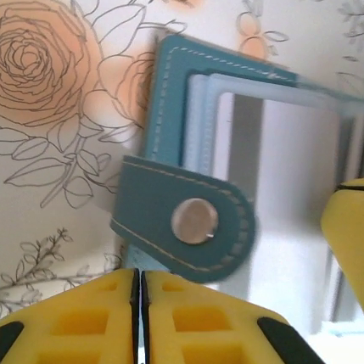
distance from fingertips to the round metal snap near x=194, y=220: 1.6 in
